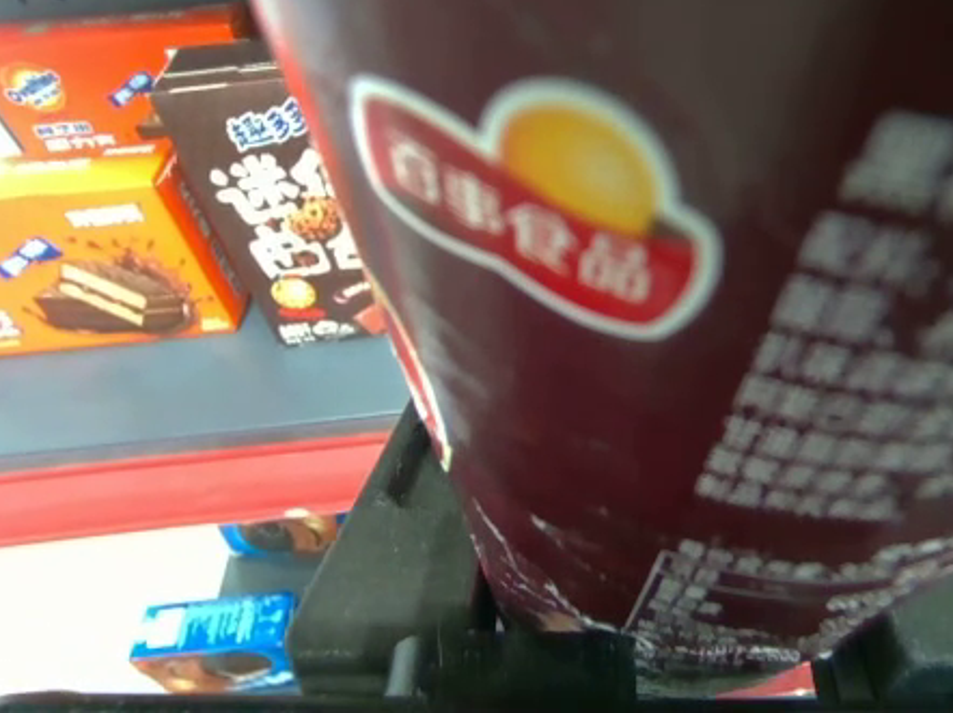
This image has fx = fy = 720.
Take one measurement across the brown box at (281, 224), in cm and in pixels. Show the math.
Actual span ≈ 14.7 cm
Edges: (196, 47), (336, 338)
Span in pixels = sqrt((336 - 196)^2 + (338 - 47)^2) = 323 px
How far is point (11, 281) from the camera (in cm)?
35.5
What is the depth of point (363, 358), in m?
0.37
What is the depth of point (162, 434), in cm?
34.9
